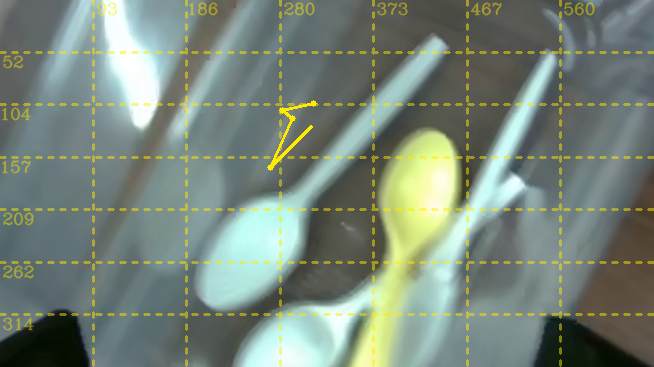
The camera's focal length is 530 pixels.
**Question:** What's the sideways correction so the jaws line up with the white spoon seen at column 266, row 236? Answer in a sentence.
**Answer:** For the fingers to line up with the white spoon seen at column 266, row 236, the hand should shift 2.2 centimetres left.

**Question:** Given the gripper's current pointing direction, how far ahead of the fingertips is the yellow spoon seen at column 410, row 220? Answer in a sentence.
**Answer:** Projected onto the approach axis, the distance from the fingertips to the yellow spoon seen at column 410, row 220 comes to 13.5 centimetres.

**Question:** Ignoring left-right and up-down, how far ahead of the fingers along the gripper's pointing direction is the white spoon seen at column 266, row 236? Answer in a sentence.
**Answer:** Along where the gripper points, the separation between its tips and the white spoon seen at column 266, row 236 is 14.0 centimetres.

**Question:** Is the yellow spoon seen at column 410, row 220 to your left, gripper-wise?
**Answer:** no

